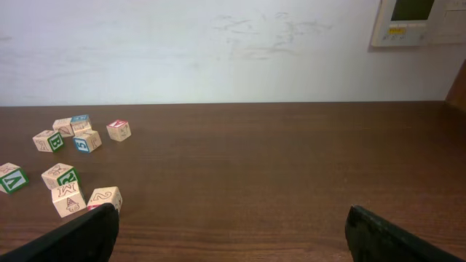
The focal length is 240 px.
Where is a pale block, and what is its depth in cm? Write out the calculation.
Position in the image: (68, 200)
Endpoints: (62, 185), (73, 212)
Size in pixels = sqrt((73 - 62)^2 + (212 - 185)^2) = 29 px
Real size ≈ 3.9 cm
Depth = focal length * real size / size in pixels = 240 * 3.9 / 29 = 32.3 cm
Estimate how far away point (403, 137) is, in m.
0.47
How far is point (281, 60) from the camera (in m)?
0.58
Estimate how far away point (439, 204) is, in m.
0.32
